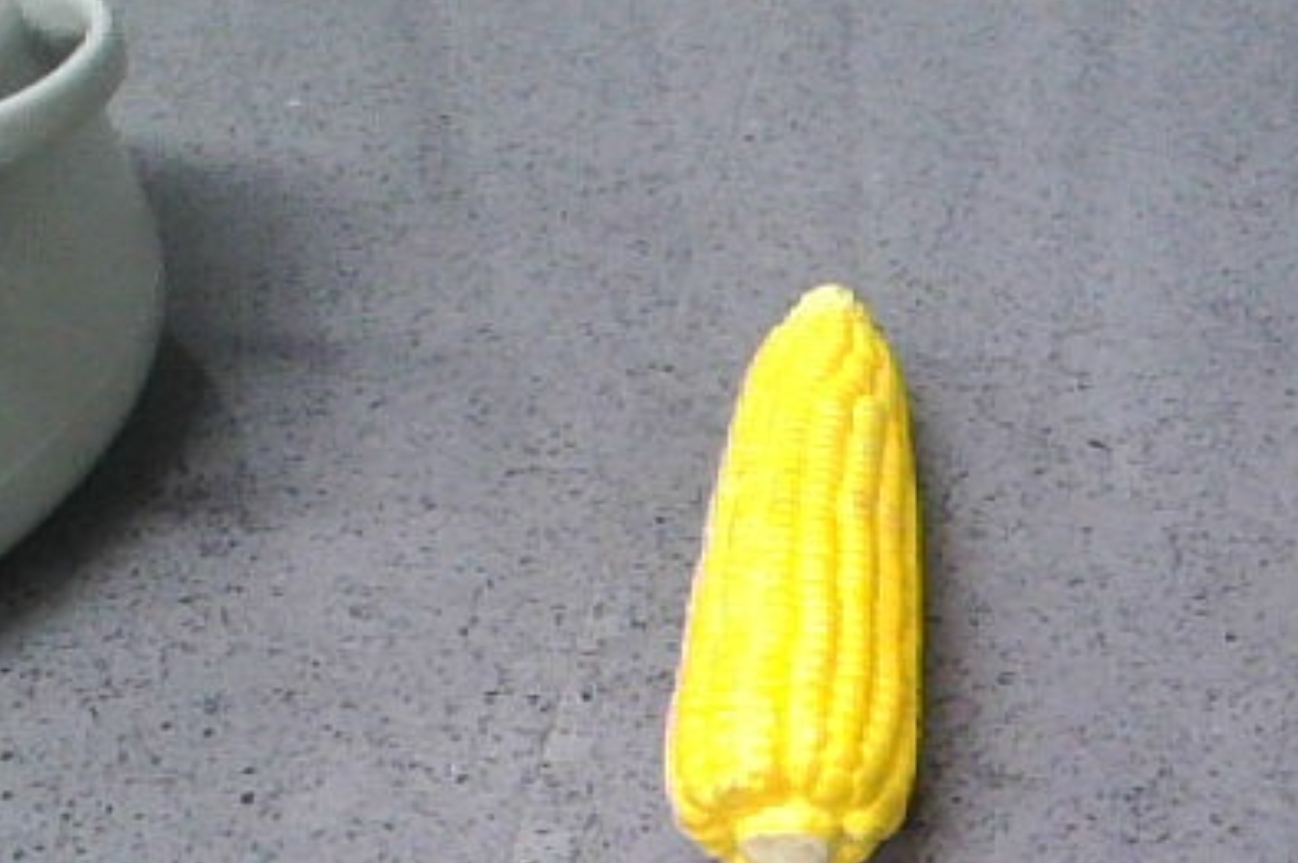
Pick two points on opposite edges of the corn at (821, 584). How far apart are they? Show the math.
Real span ≈ 4.7 cm
Opposite edges: (695, 580), (916, 588)
Span in pixels = √((916 − 695)² + (588 − 580)²) = 221 px
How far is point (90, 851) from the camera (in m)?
0.35
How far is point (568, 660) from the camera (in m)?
0.39
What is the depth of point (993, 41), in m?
0.59
